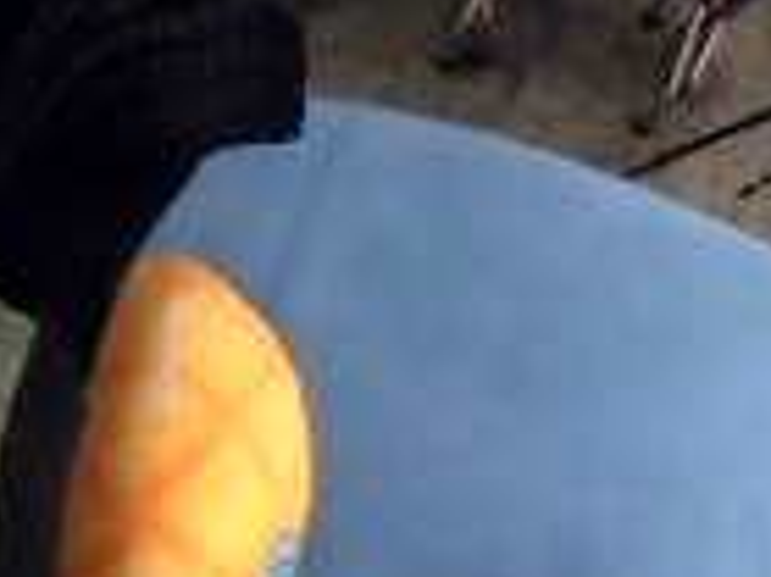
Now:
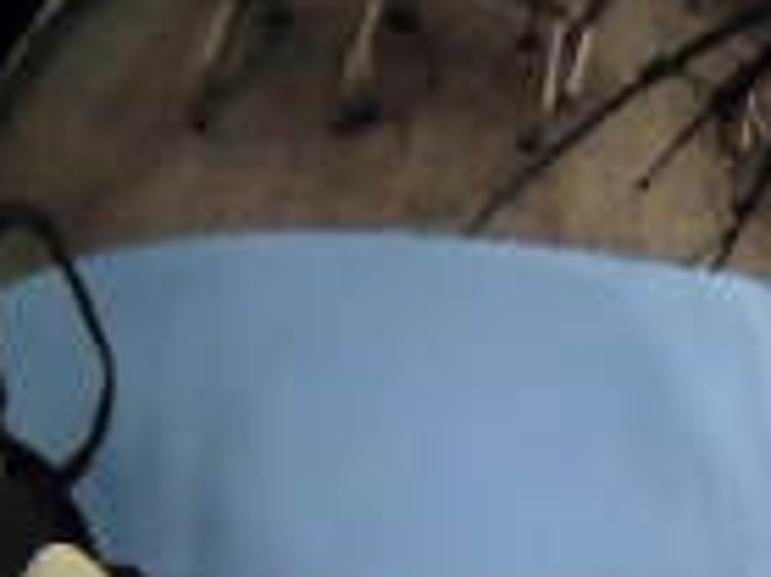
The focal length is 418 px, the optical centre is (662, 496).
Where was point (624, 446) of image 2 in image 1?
out of view
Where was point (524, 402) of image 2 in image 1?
out of view
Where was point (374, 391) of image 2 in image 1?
[693, 418]
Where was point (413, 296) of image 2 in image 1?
[743, 285]
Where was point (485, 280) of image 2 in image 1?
out of view
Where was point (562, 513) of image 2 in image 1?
out of view
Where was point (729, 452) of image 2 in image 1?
out of view
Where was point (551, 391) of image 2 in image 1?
out of view
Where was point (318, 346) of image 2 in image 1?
[613, 318]
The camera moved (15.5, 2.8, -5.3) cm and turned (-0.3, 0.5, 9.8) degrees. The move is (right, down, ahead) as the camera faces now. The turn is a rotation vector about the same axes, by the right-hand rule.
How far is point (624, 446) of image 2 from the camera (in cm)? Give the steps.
Same point in image 1: out of view, so can't triangulate
Depth ≈ 26.4 cm
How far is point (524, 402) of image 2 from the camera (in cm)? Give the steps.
Same point in image 1: out of view, so can't triangulate
Depth ≈ 23.2 cm
